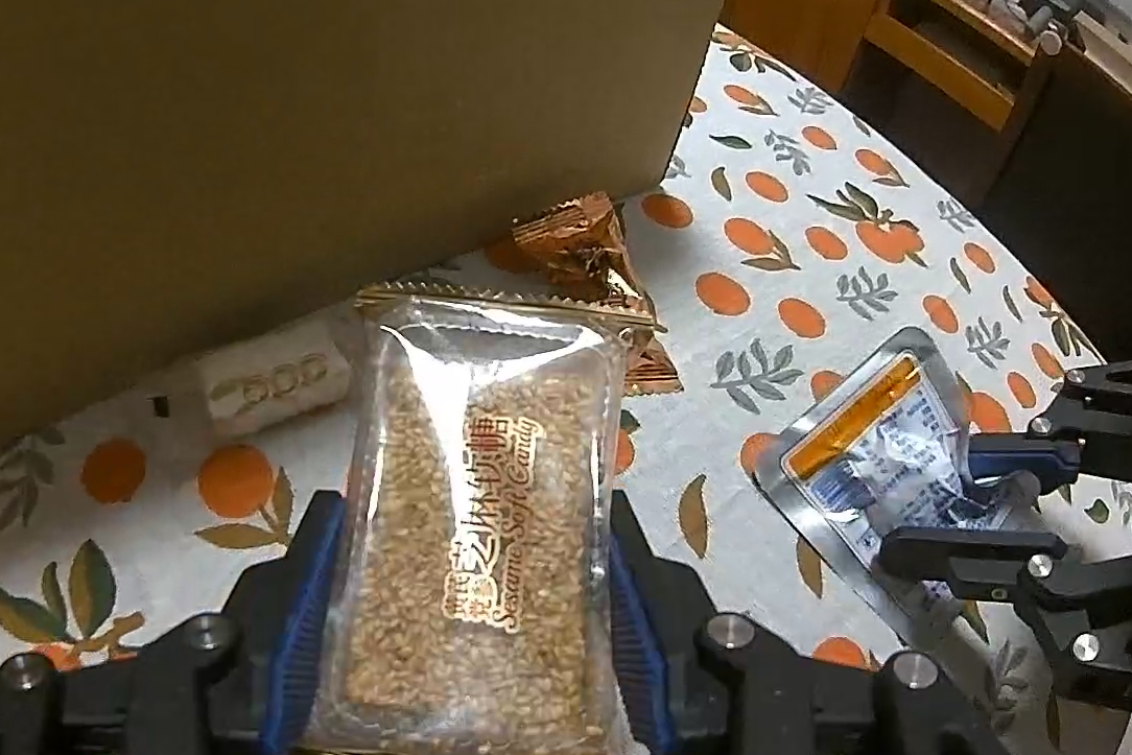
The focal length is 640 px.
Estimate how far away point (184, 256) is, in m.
0.144
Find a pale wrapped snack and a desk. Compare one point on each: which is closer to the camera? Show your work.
Pale wrapped snack: at (269, 385), depth: about 15.8 cm
Desk: at (793, 233), depth: about 24.0 cm
Comparison: 15.8 < 24.0
Closer: pale wrapped snack
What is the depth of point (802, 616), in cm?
14.2
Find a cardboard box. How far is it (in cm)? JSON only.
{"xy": [230, 97], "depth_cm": 11.9}
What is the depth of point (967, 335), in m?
0.215
